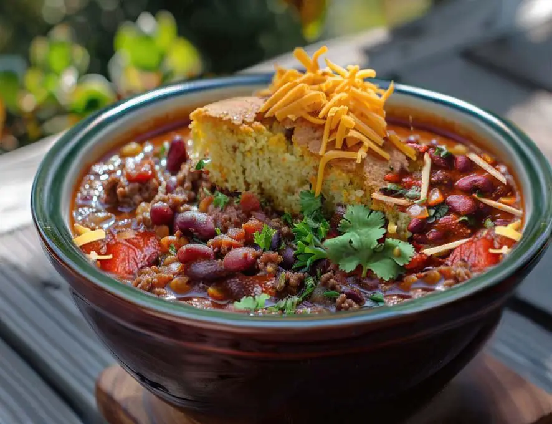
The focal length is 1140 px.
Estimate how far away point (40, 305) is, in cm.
46.0
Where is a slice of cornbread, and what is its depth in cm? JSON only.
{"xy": [283, 158], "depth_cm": 39.7}
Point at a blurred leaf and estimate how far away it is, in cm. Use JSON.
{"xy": [91, 95], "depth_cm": 65.7}
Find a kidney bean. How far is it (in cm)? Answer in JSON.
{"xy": [206, 270], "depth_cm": 36.1}
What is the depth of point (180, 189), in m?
0.41
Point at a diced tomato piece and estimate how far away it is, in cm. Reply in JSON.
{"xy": [131, 254], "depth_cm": 37.9}
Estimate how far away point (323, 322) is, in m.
0.32
